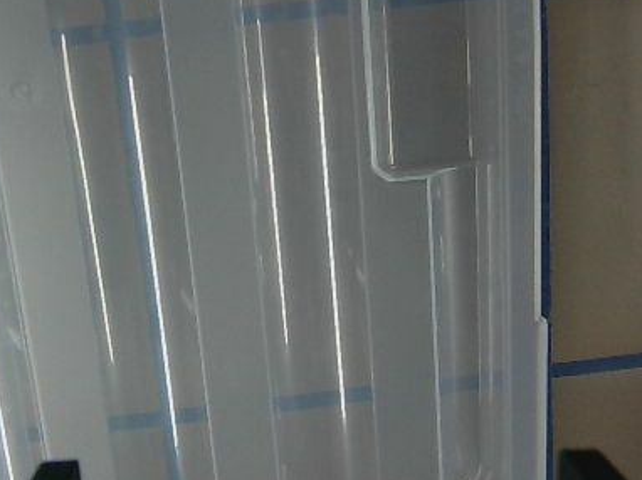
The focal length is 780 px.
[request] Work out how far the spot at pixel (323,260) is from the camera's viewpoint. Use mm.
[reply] 475 mm.
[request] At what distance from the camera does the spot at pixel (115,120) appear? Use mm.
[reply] 435 mm.
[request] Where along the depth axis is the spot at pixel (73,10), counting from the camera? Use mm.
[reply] 415 mm.
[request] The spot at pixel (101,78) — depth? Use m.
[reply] 0.427 m.
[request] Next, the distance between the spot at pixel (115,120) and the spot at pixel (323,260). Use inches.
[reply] 5.9 in.
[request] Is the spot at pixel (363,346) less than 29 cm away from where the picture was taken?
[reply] Nope.
